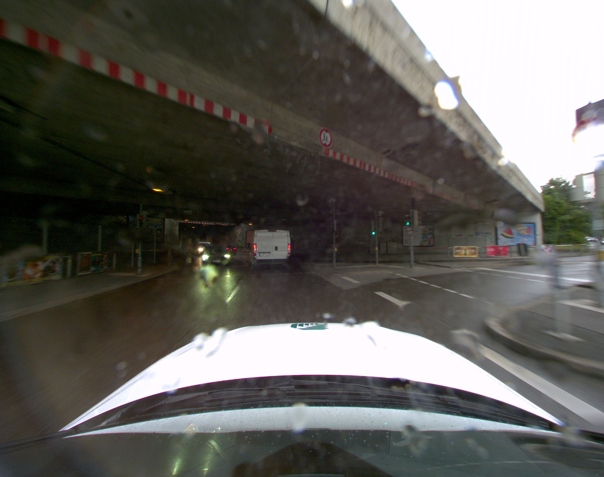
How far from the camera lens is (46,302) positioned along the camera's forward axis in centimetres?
550

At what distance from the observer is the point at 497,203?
20.8m

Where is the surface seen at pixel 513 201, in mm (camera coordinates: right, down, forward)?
(18583, -3194, 20293)

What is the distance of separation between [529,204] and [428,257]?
1309cm

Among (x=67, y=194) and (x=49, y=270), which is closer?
(x=49, y=270)

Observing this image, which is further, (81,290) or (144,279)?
(144,279)

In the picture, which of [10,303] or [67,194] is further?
[67,194]

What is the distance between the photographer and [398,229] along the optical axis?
96.4 ft

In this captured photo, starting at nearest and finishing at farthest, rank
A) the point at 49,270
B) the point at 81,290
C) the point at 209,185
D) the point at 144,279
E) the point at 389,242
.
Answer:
the point at 81,290
the point at 49,270
the point at 144,279
the point at 209,185
the point at 389,242

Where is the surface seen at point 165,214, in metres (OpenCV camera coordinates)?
(-14.31, -2.27, 22.90)

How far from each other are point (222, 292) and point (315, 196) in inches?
349

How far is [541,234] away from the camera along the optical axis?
26.2 meters

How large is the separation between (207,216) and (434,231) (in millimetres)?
27320

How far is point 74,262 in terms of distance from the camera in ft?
29.6

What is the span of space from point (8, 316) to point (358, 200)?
1492 centimetres

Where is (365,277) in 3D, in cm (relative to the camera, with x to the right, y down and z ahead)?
(242, 160, 920)

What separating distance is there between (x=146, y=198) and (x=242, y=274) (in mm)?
11811

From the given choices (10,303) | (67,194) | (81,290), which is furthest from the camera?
(67,194)

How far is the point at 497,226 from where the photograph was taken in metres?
26.8

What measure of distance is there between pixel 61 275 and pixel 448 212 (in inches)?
1018

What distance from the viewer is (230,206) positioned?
68.3 feet

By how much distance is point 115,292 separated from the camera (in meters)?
7.04

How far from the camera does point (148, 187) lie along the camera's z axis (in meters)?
11.9
